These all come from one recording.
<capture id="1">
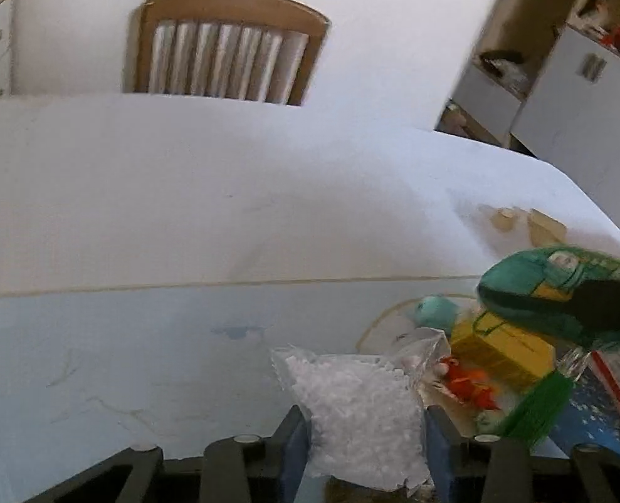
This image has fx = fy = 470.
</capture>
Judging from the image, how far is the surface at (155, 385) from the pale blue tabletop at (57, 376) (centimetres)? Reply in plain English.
roughly 6.0 cm
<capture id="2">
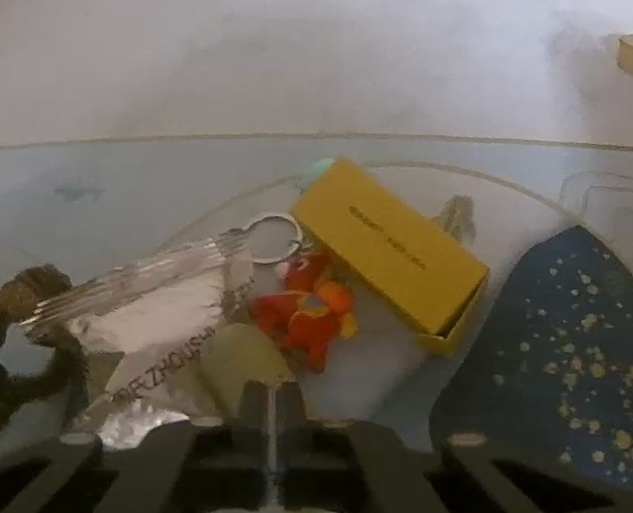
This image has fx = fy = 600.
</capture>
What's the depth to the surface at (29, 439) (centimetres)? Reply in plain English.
Estimated at 21.6 cm.
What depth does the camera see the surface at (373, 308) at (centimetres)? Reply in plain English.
The depth is 23.6 cm.
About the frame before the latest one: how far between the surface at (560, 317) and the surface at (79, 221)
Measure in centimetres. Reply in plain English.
About 33.0 cm.
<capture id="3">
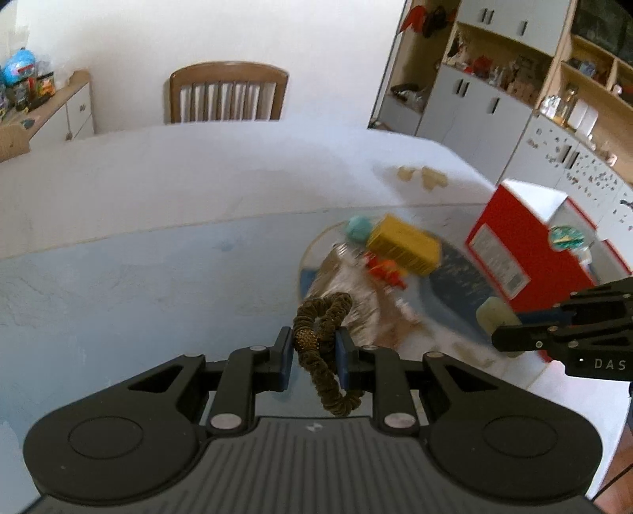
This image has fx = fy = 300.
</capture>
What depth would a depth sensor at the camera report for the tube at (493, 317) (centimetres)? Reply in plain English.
The camera is 18.5 cm from the tube at (493, 317).
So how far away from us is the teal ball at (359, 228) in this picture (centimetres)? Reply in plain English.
Approximately 32.1 cm.
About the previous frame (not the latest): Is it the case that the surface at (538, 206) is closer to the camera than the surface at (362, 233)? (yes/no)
No
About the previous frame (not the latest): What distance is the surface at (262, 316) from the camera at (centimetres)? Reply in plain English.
23.0 cm, roughly.
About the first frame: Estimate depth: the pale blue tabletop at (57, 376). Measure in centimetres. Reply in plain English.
Looks like 23.6 cm.
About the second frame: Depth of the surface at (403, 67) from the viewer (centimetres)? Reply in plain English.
34.0 cm, roughly.
